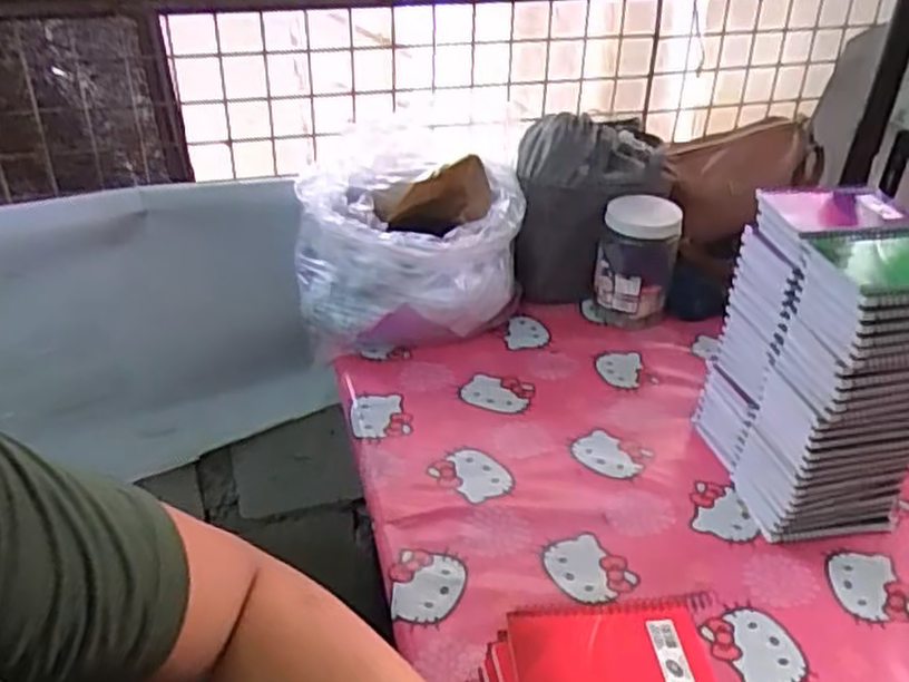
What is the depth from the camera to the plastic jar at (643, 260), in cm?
111.4
